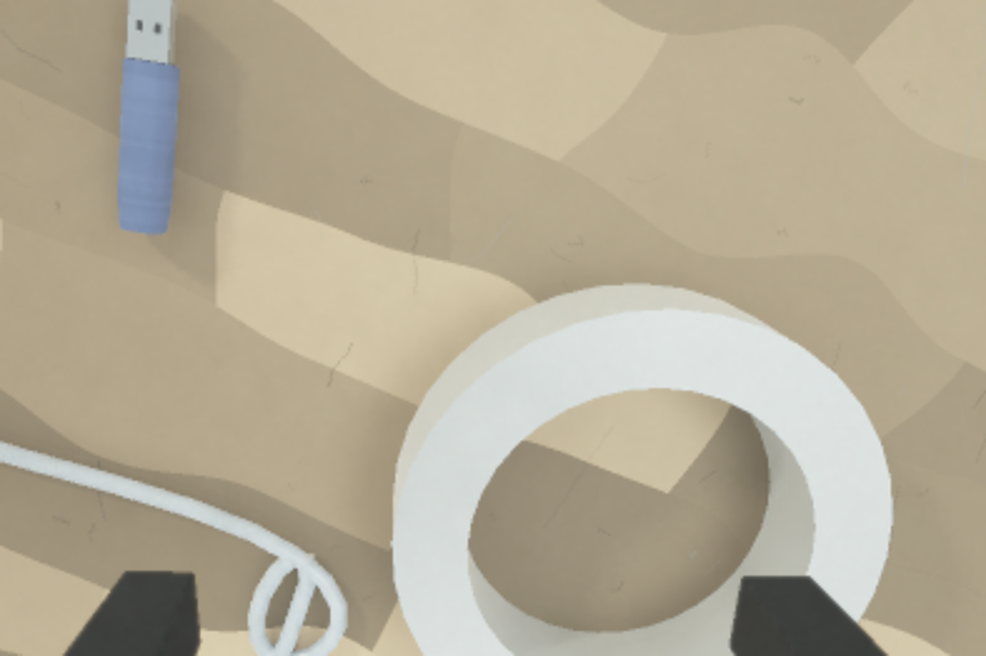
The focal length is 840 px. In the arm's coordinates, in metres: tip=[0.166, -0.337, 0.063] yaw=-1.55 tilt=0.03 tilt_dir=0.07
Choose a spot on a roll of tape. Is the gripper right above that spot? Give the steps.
Roll of tape: at (684, 649)
Spot straight below the gripper: (445, 441)
Offset right in the picture ~ 0.061 m
Offset up in the picture ~ -0.059 m
Picture right, in the arm's axes = (cos(yaw), sin(yaw)) = (cos(-1.55), sin(-1.55)) = (0.021, -1.000)
Picture up, in the arm's axes = (-sin(yaw), cos(yaw)) = (1.000, 0.021)
Move = offset right * picture right + offset up * picture up = 0.061 * (0.021, -1.000) + (-0.059) * (1.000, 0.021) = (-0.058, -0.062) m
Goal = tip + move = (0.166, -0.337) + (-0.058, -0.062) = (0.108, -0.399) m
Distance to move = sqrt((-0.058)**2 + (-0.062)**2) = 0.085 m
Lined up (within 0.02 m)? 0.085 >= 0.02, so no
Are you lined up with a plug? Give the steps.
Plug: at (148, 116)
Spot straight below the gripper: (445, 441)
Offset right in the picture ~ -0.060 m
Offset up in the picture ~ 0.063 m
Picture right, in the arm's axes = (cos(yaw), sin(yaw)) = (cos(-1.55), sin(-1.55)) = (0.021, -1.000)
Picture up, in the arm's axes = (-sin(yaw), cos(yaw)) = (1.000, 0.021)
Move = offset right * picture right + offset up * picture up = -0.060 * (0.021, -1.000) + 0.063 * (1.000, 0.021) = (0.062, 0.061) m
Goal = tip + move = (0.166, -0.337) + (0.062, 0.061) = (0.228, -0.276) m
Distance to move = sqrt(0.062**2 + 0.061**2) = 0.087 m
Lined up (within 0.02 m)? 0.087 >= 0.02, so no
